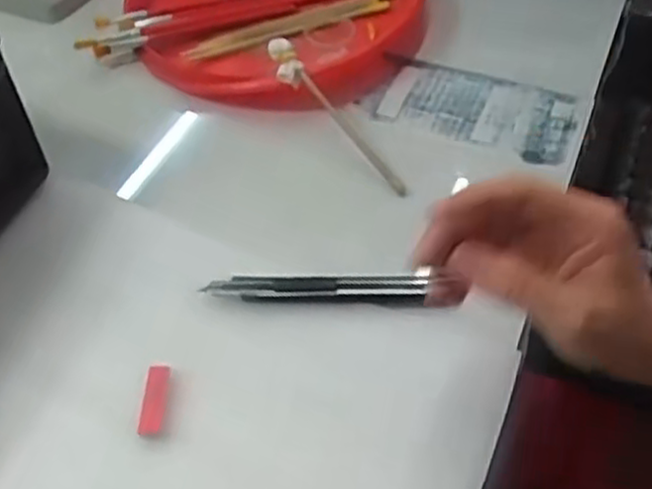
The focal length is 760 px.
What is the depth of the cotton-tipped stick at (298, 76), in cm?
51.5
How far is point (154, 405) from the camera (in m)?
0.387
